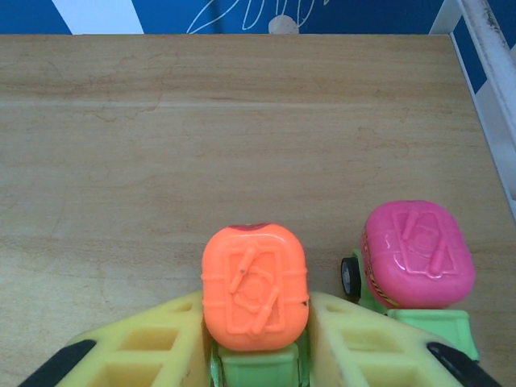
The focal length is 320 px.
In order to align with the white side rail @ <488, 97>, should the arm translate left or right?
Should be right.
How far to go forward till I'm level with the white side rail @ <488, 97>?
The white side rail @ <488, 97> is 0.070 m ahead.
